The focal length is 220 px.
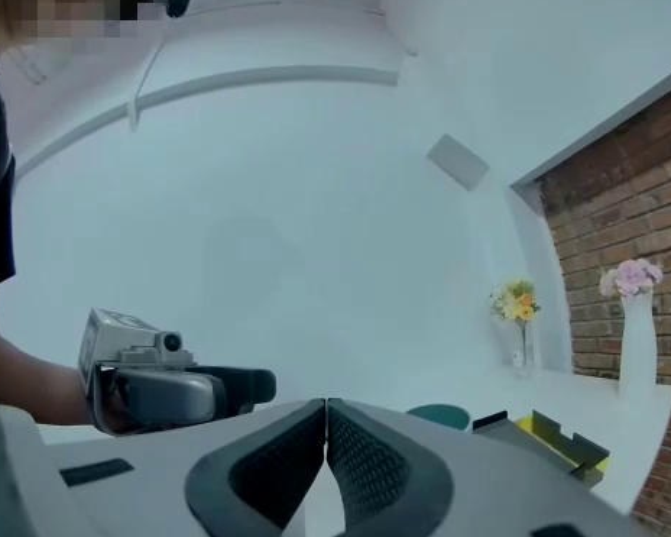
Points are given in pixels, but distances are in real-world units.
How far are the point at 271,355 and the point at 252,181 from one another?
1.762 feet

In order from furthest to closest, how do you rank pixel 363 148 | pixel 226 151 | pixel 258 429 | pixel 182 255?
pixel 363 148, pixel 226 151, pixel 182 255, pixel 258 429

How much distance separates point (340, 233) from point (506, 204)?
1.900 ft

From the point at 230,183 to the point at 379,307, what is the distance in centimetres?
61.1

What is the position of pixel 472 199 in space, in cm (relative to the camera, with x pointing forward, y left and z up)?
(77.6, -53.7, 28.0)

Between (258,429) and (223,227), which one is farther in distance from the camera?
(223,227)

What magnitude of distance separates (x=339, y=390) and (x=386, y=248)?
44.8 centimetres

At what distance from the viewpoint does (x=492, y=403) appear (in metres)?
0.458

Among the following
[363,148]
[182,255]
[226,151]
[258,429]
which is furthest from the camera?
[363,148]

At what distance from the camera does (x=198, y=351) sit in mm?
524

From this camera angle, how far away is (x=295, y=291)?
23.83 inches

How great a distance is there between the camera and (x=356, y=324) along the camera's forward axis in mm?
610

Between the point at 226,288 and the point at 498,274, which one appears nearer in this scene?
the point at 226,288

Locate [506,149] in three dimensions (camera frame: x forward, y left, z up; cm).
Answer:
(62.5, -60.8, 43.3)

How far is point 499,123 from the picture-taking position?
62.1 cm

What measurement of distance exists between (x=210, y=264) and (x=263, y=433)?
2.057ft

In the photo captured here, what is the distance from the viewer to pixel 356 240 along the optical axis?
0.667 m

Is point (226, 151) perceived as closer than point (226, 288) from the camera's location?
No

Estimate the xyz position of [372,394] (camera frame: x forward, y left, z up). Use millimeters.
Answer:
(571, -110, -364)

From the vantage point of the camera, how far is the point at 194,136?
2.177ft

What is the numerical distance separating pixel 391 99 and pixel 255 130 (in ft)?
2.005

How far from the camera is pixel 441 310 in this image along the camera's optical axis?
2.176ft

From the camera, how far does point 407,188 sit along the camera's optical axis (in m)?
0.741
